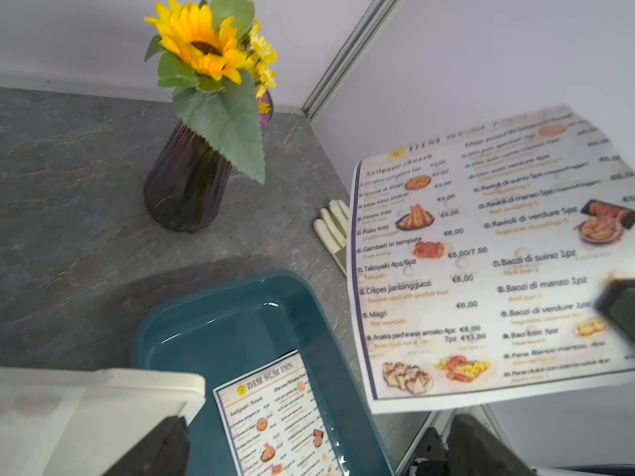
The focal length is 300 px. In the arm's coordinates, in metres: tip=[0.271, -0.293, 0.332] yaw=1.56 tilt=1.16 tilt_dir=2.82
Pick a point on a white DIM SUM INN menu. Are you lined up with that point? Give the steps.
White DIM SUM INN menu: pixel (482, 259)
Where the gripper would land if lowered straight down: (137, 466)
Offset right in the picture ~ 0.072 m
Offset up in the picture ~ 0.070 m
Picture right, in the arm's axes = (cos(yaw), sin(yaw)) = (cos(1.56), sin(1.56)) = (0.011, 1.000)
Picture up, in the arm's axes = (-sin(yaw), cos(yaw)) = (-1.000, 0.011)
Move = offset right * picture right + offset up * picture up = 0.072 * (0.011, 1.000) + 0.070 * (-1.000, 0.011) = (-0.069, 0.073) m
New position = tip + move = (0.271, -0.293) + (-0.069, 0.073) = (0.202, -0.220) m
Distance to move = sqrt((-0.069)**2 + 0.073**2) = 0.100 m
Lined up (within 0.02 m)? 0.100 >= 0.02, so no
